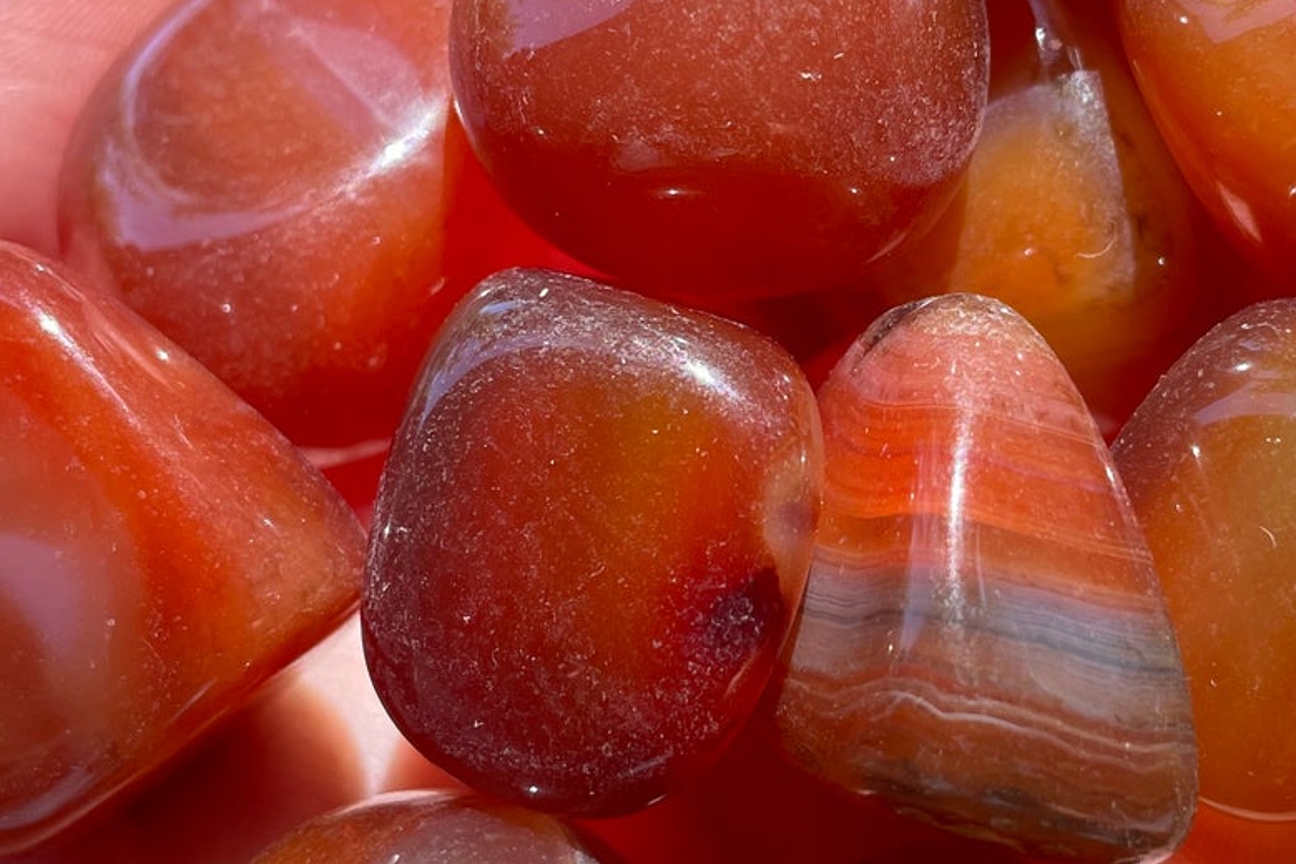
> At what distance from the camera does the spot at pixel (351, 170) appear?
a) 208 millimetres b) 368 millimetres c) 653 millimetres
a
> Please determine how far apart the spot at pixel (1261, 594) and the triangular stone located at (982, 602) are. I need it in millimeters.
15 millimetres.
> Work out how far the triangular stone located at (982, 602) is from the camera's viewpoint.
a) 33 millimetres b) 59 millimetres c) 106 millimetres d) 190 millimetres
d
